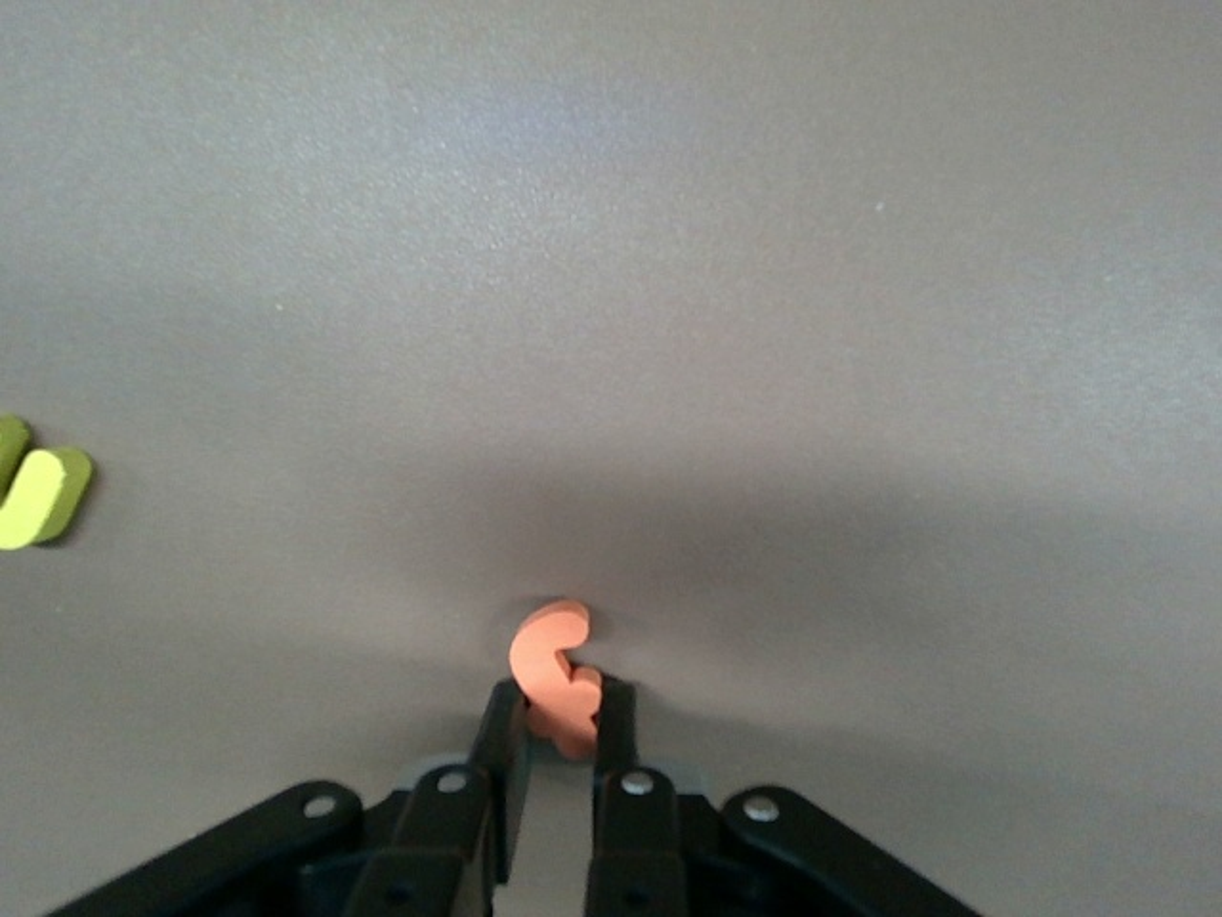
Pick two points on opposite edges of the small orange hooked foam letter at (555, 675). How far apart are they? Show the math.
Actual size ≈ 3.1 cm
Endpoints: (543, 607), (570, 757)
Size in pixels = √((570 - 543)² + (757 - 607)²) = 152 px
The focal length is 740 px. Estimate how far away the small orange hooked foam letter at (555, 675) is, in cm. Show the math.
Depth = focal length · actual size / size in pixels = 740 · 3.1 / 152 = 15.1 cm
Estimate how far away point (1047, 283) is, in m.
0.148
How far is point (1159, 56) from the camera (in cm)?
14.3
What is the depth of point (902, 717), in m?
0.160
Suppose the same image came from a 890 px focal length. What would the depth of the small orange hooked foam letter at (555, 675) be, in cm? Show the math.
Depth = focal length · actual size / size in pixels = 890 · 3.1 / 152 = 18.2 cm
